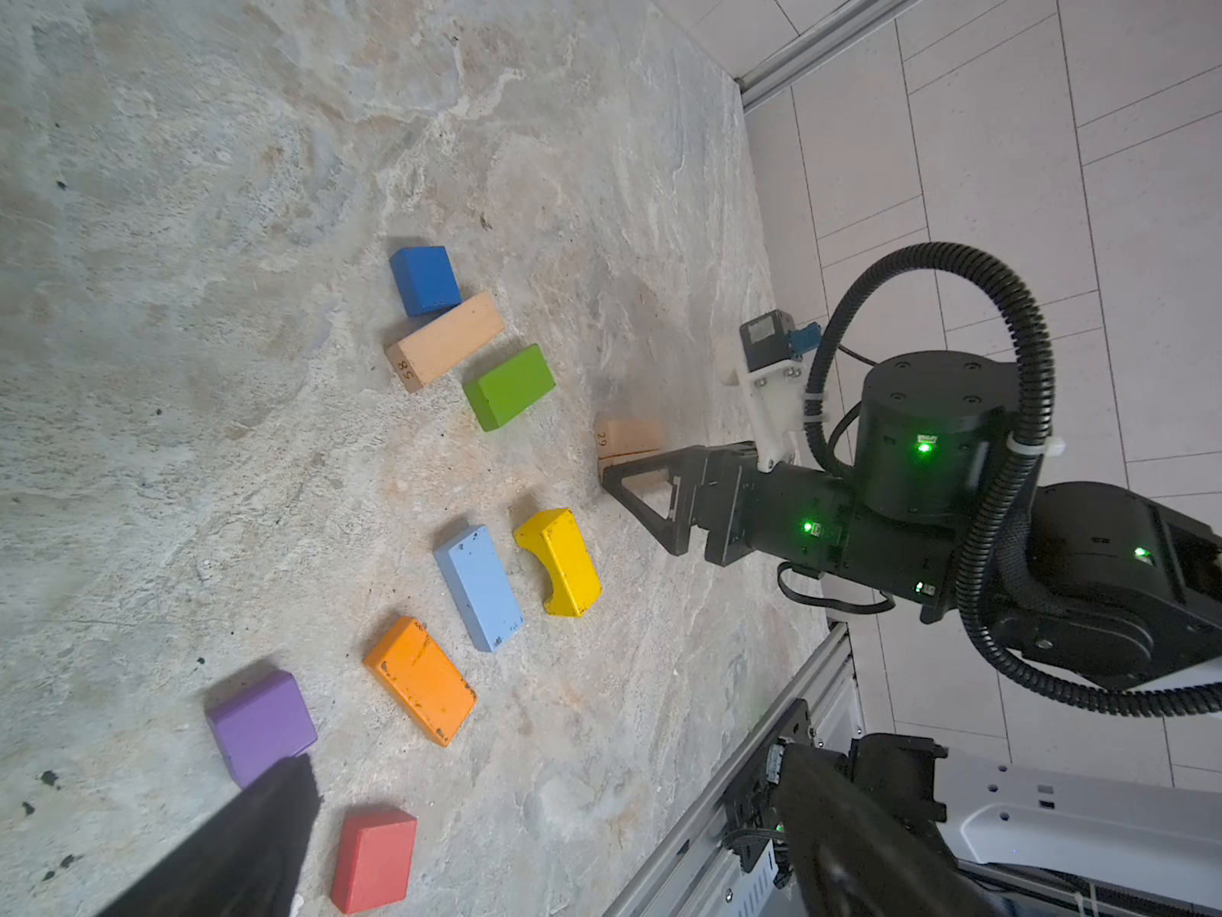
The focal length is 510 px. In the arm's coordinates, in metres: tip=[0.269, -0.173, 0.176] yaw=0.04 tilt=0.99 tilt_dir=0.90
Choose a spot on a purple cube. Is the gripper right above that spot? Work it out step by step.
Purple cube: pixel (261, 724)
Where the gripper would land: (263, 696)
Offset right in the image ≈ 0.001 m
Offset up in the image ≈ -0.010 m
Image right, in the arm's axes = (cos(yaw), sin(yaw)) = (cos(0.04), sin(0.04)) = (0.999, 0.040)
Image up, in the arm's axes = (-sin(yaw), cos(yaw)) = (-0.040, 0.999)
Move = offset right × image right + offset up × image up = 0.001 × (0.999, 0.040) + (-0.010) × (-0.040, 0.999) = (0.001, -0.010) m
Goal = tip + move = (0.269, -0.173) + (0.001, -0.010) = (0.270, -0.183) m
Length of the move = √(0.001² + (-0.010)²) = 0.010 m
Lined up (within 0.02 m)? 0.010 < 0.02, so yes
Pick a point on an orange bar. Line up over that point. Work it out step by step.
Orange bar: pixel (408, 660)
Where the gripper would land: (263, 696)
Offset right in the image ≈ 0.065 m
Offset up in the image ≈ 0.007 m
Image right, in the arm's axes = (cos(yaw), sin(yaw)) = (cos(0.04), sin(0.04)) = (0.999, 0.040)
Image up, in the arm's axes = (-sin(yaw), cos(yaw)) = (-0.040, 0.999)
Move = offset right × image right + offset up × image up = 0.065 × (0.999, 0.040) + 0.007 × (-0.040, 0.999) = (0.065, 0.010) m
Goal = tip + move = (0.269, -0.173) + (0.065, 0.010) = (0.334, -0.163) m
Length of the move = √(0.065² + 0.010²) = 0.066 m
Already lined up (within 0.02 m)? 0.066 ≥ 0.02, so no
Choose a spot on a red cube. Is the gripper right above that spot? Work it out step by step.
Red cube: pixel (378, 835)
Where the gripper would land: (263, 696)
Offset right in the image ≈ 0.056 m
Offset up in the image ≈ -0.061 m
Image right, in the arm's axes = (cos(yaw), sin(yaw)) = (cos(0.04), sin(0.04)) = (0.999, 0.040)
Image up, in the arm's axes = (-sin(yaw), cos(yaw)) = (-0.040, 0.999)
Move = offset right × image right + offset up × image up = 0.056 × (0.999, 0.040) + (-0.061) × (-0.040, 0.999) = (0.058, -0.059) m
Goal = tip + move = (0.269, -0.173) + (0.058, -0.059) = (0.327, -0.232) m
Length of the move = √(0.058² + (-0.059)²) = 0.083 m
Lined up (within 0.02 m)? 0.083 ≥ 0.02, so no
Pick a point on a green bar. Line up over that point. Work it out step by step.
Green bar: pixel (515, 383)
Where the gripper would land: (263, 696)
Offset right in the image ≈ 0.125 m
Offset up in the image ≈ 0.157 m
Image right, in the arm's axes = (cos(yaw), sin(yaw)) = (cos(0.04), sin(0.04)) = (0.999, 0.040)
Image up, in the arm's axes = (-sin(yaw), cos(yaw)) = (-0.040, 0.999)
Move = offset right × image right + offset up × image up = 0.125 × (0.999, 0.040) + 0.157 × (-0.040, 0.999) = (0.119, 0.162) m
Goal = tip + move = (0.269, -0.173) + (0.119, 0.162) = (0.388, -0.011) m
Length of the move = √(0.119² + 0.162²) = 0.201 m
Already lined up (within 0.02 m)? 0.201 ≥ 0.02, so no
